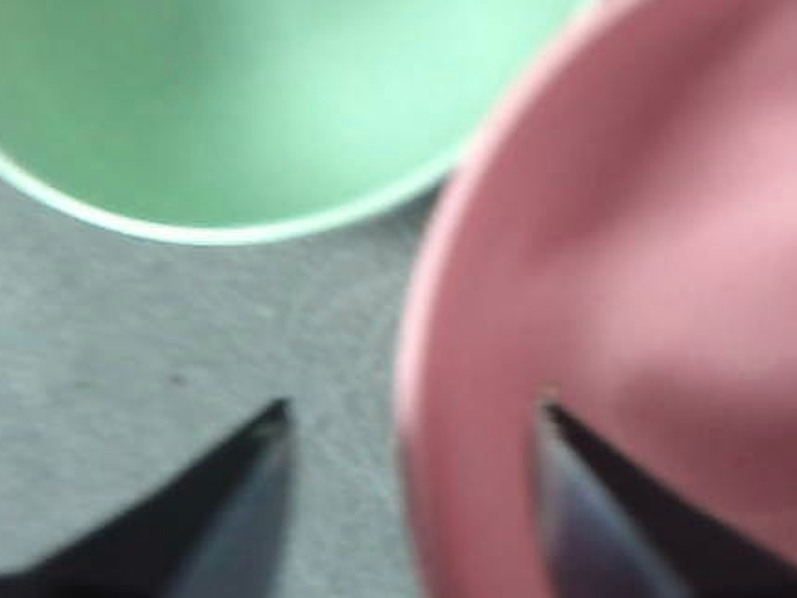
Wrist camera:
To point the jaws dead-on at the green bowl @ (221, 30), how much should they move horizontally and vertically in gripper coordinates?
Left: 52 mm and up: 49 mm

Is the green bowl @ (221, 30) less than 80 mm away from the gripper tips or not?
No

